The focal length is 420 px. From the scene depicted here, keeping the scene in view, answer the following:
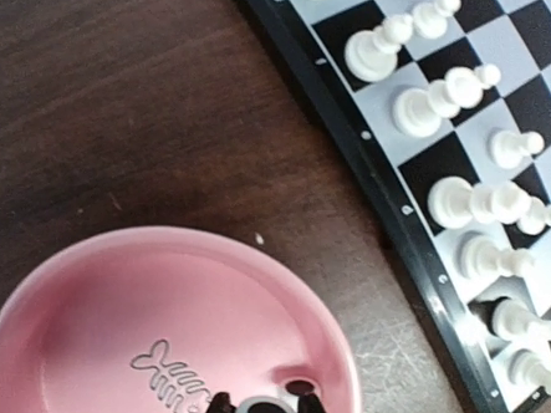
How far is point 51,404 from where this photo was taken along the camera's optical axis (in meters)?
0.137

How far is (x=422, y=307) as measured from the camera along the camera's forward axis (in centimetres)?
15.9

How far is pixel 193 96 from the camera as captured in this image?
15.9 cm

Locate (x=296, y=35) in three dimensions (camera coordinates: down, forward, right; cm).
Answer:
(-6.5, 15.0, 0.8)

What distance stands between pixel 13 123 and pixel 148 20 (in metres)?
0.072

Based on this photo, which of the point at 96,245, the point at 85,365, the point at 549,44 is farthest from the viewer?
the point at 549,44

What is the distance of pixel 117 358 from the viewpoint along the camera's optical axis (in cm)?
14.3

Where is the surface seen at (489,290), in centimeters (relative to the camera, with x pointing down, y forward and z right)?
(3.5, 15.7, 8.9)

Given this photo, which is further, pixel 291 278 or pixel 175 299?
pixel 175 299

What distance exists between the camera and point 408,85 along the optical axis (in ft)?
0.506

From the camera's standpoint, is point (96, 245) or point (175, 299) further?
point (175, 299)

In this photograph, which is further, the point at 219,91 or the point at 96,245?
the point at 219,91

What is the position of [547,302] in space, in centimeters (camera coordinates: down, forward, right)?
(4.5, 16.2, 12.5)

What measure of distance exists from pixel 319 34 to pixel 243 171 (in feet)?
0.199

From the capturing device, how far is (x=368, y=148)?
15.1 centimetres

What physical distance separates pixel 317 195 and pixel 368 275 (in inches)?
1.53

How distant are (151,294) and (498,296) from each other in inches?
5.50

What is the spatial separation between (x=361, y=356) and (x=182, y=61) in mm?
142

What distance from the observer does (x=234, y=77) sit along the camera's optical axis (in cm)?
16.2

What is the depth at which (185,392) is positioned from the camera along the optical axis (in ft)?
0.481

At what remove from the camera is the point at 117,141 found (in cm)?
15.5

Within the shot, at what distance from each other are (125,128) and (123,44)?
37mm

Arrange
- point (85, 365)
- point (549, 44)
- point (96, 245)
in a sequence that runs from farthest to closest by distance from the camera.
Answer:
point (549, 44) > point (85, 365) > point (96, 245)
